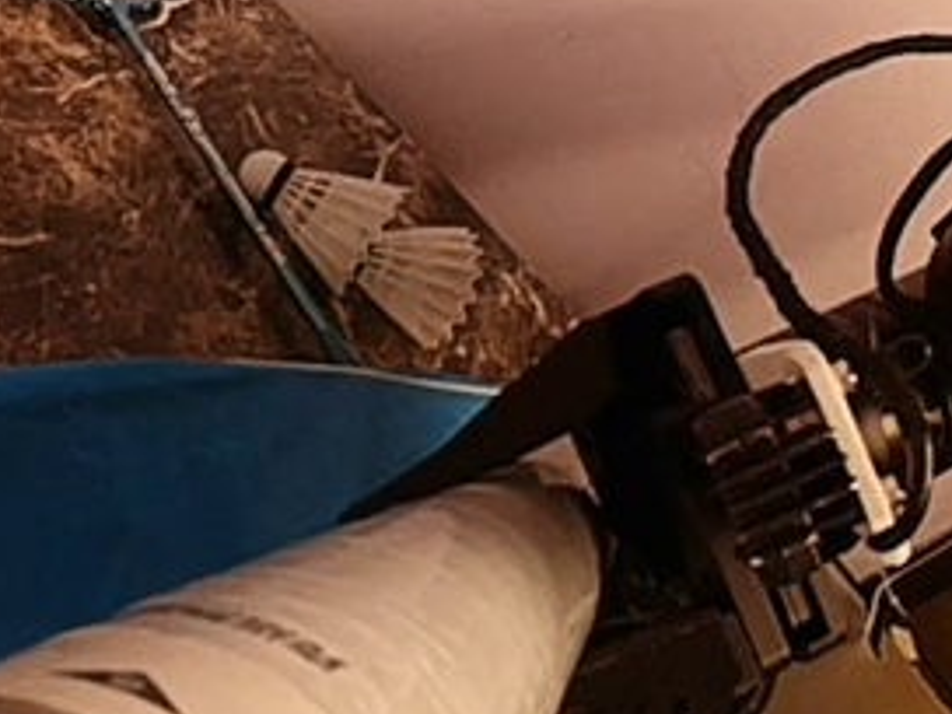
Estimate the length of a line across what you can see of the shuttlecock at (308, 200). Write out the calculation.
True span ≈ 7.3 cm
Opposite edges: (245, 159), (368, 239)
Span in pixels = √((368 - 245)² + (239 - 159)²) = 147 px
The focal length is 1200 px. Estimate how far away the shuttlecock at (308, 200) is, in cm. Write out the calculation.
Distance from the camera = focal length × true span / span in pixels = 1200 × 7.3 / 147 = 59.6 cm
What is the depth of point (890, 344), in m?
0.303
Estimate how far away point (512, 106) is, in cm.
82.0
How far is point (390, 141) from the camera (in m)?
0.751
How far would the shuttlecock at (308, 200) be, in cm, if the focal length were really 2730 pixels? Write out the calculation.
Distance from the camera = focal length × true span / span in pixels = 2730 × 7.3 / 147 = 135.6 cm
